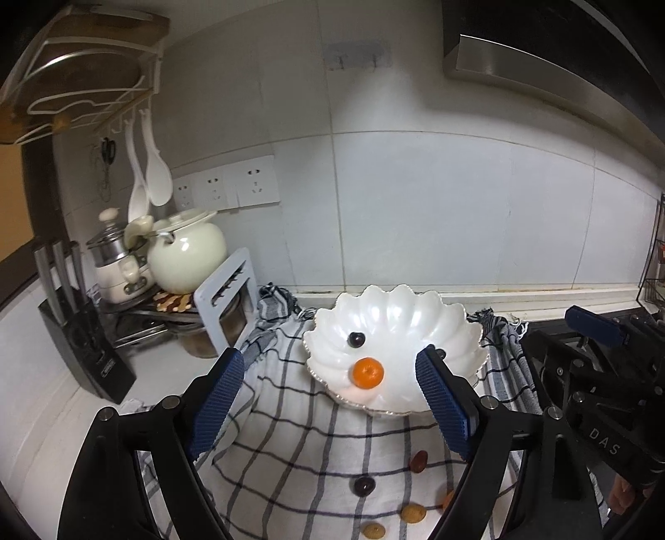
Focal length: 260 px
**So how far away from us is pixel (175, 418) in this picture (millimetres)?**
64 millimetres

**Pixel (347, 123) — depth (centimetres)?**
37 centimetres

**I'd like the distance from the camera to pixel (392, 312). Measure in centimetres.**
48 centimetres

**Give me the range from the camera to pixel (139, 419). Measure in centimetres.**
6 centimetres

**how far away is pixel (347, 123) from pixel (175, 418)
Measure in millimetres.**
441 millimetres

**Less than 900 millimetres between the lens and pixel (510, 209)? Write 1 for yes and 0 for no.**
1

